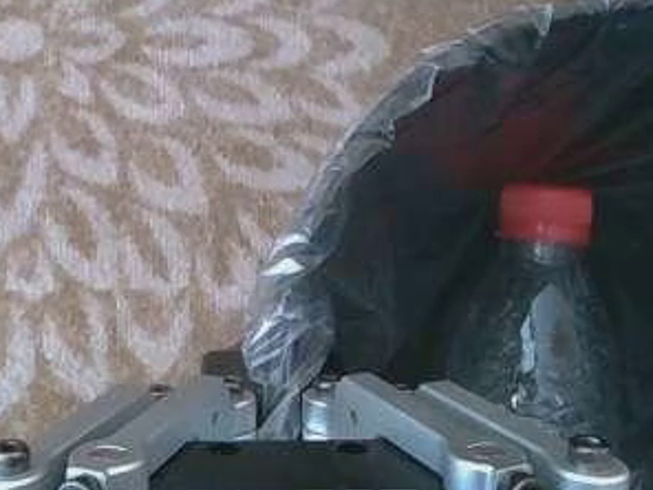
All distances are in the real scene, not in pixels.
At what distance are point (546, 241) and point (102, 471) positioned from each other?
15.7 cm

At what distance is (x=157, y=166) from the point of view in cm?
48.9

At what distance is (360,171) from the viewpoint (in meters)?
0.192

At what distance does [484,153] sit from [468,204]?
0.69 inches

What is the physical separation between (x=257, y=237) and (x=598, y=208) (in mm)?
254

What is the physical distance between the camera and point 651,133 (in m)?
0.245

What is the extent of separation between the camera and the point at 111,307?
17.86 inches

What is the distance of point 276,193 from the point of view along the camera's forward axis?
1.639 ft

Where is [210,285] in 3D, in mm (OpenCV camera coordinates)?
(-63, 22, 471)

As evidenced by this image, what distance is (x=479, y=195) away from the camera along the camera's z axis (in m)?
0.246

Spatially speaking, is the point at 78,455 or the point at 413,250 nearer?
the point at 78,455

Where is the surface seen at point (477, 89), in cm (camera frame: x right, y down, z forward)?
(3.6, -3.8, 21.3)

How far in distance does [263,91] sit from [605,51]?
0.323 m

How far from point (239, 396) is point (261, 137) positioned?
0.354 m

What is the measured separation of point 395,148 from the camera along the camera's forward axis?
0.667 ft

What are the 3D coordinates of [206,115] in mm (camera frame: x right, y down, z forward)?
(-71, -77, 508)

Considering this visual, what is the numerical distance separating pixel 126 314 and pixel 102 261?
3.2 cm

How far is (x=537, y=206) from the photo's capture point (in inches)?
9.76

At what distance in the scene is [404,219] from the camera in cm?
22.5
